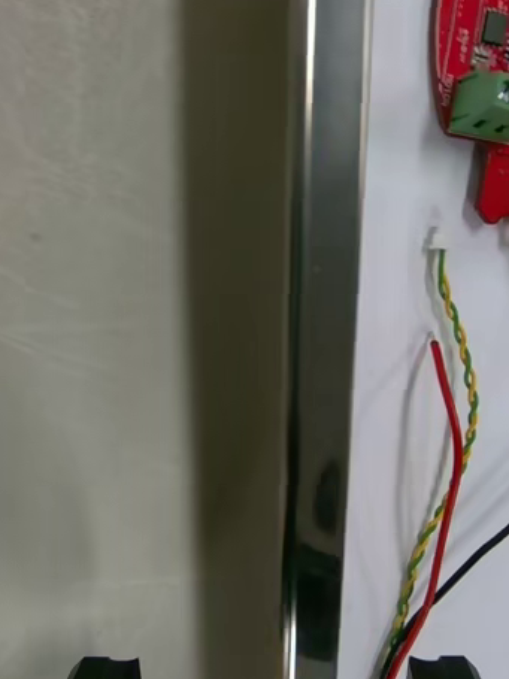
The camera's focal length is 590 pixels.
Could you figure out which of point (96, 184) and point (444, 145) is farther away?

point (444, 145)

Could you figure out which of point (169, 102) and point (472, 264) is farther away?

point (472, 264)

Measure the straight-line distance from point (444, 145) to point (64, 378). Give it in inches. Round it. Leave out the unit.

4

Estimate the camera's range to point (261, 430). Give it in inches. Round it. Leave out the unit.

5

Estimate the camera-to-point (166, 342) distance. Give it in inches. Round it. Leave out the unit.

4

